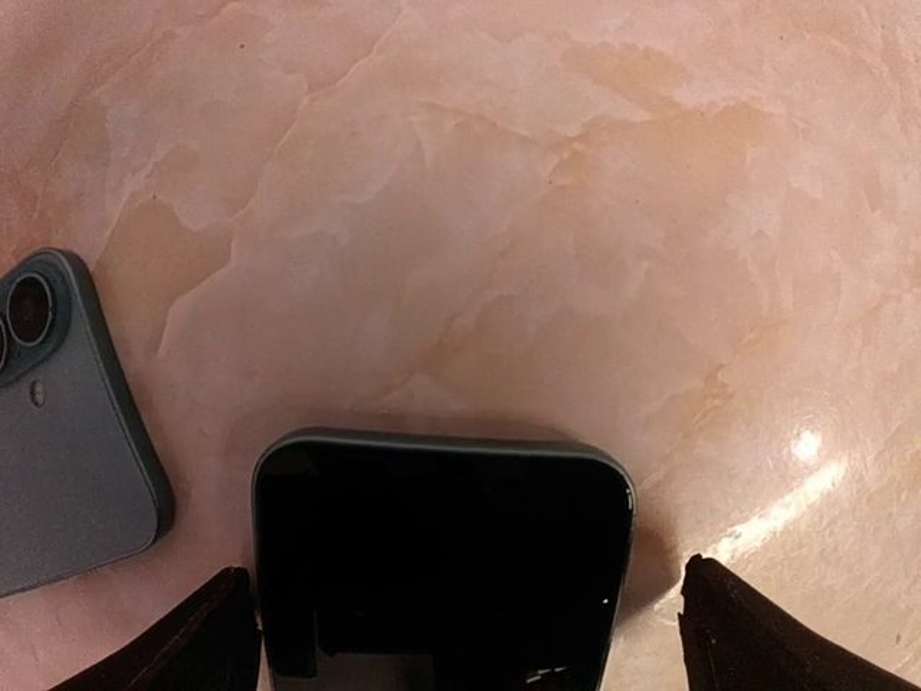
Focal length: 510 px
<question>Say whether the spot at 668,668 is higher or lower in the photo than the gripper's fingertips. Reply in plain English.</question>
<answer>The spot at 668,668 is lower in the photo.</answer>
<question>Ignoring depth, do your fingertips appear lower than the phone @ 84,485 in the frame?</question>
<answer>Yes.</answer>
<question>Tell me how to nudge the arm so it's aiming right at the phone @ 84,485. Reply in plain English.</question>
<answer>Shift it 8.4cm left and 2.1cm up.</answer>
